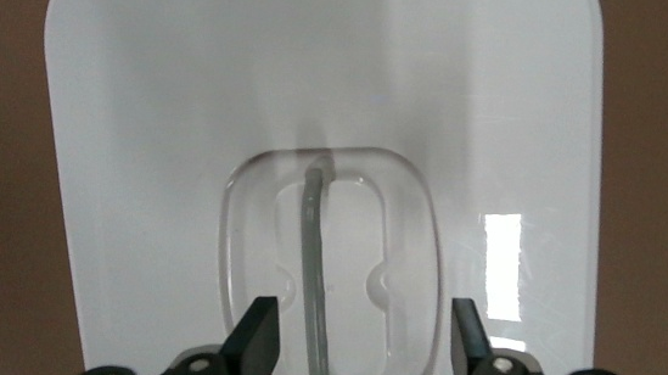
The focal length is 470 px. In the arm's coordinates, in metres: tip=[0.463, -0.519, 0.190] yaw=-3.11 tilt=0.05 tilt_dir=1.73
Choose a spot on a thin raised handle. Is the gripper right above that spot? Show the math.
Thin raised handle: at (318, 276)
Going straight down, the gripper lands at: (369, 282)
Gap right in the image ≈ -0.022 m
Gap up in the image ≈ 0.007 m
Image right, in the arm's axes = (cos(yaw), sin(yaw)) = (cos(-3.11), sin(-3.11)) = (-1.000, -0.032)
Image up, in the arm's axes = (-sin(yaw), cos(yaw)) = (0.032, -1.000)
Move = gap right × image right + gap up × image up = -0.022 × (-1.000, -0.032) + 0.007 × (0.032, -1.000) = (0.022, -0.006) m
Goal = tip + move = (0.463, -0.519) + (0.022, -0.006) = (0.485, -0.525) m
Distance to move = √(0.022² + (-0.006)²) = 0.023 m
Lined up (within 0.02 m)? 0.023 ≥ 0.02, so no
